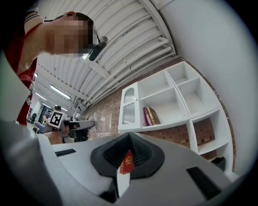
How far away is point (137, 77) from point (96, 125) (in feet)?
5.05

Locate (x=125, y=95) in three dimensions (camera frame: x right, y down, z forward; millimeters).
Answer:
(-64, -111, 918)

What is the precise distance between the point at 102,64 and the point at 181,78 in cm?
193.0

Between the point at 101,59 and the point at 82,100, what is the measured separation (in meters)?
2.80

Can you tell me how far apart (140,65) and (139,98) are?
0.91 meters

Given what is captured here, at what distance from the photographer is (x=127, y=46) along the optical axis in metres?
1.16

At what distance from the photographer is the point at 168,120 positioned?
61.1 cm

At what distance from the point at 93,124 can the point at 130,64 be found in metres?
1.36

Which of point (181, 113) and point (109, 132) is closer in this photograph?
point (109, 132)

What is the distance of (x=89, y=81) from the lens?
6.821 ft

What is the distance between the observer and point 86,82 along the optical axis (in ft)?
6.90

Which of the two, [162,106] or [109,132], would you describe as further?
[162,106]

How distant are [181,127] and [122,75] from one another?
154.2cm

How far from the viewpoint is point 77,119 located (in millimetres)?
2130

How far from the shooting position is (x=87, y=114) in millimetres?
2936

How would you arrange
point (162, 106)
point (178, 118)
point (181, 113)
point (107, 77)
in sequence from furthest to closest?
point (107, 77) > point (162, 106) > point (178, 118) > point (181, 113)

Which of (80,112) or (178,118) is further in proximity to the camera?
(80,112)

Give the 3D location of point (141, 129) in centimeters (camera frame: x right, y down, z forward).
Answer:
(12.5, 27.7, 57.9)

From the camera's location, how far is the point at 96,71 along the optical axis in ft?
4.90

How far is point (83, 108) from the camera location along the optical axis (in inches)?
125.15

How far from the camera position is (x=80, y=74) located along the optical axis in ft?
5.75

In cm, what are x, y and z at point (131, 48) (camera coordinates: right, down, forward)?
(4.5, -131.4, 119.1)

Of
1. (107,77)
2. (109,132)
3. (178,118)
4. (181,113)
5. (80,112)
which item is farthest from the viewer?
(80,112)
